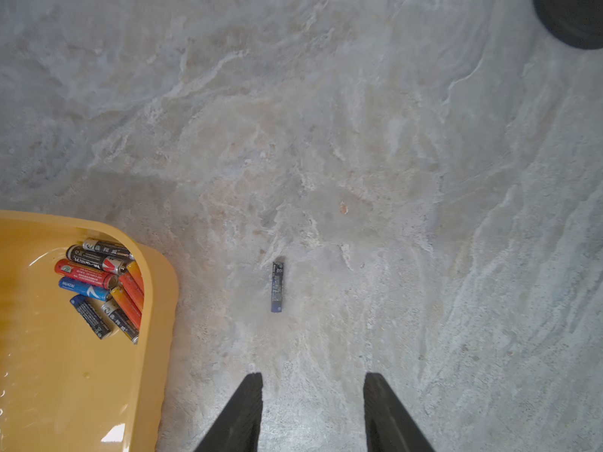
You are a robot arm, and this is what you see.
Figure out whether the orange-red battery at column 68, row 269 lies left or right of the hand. left
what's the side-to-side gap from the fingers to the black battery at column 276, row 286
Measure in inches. left 1.4 in
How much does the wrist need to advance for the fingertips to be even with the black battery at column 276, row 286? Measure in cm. approx. 12.7 cm
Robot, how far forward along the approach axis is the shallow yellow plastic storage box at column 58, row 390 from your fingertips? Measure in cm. approx. 8.2 cm
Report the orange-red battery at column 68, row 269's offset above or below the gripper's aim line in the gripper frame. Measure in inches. down 1.4 in
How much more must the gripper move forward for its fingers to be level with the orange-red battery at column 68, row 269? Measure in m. approx. 0.127 m
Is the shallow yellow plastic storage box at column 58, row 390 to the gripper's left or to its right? left
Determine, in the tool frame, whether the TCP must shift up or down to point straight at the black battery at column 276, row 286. down
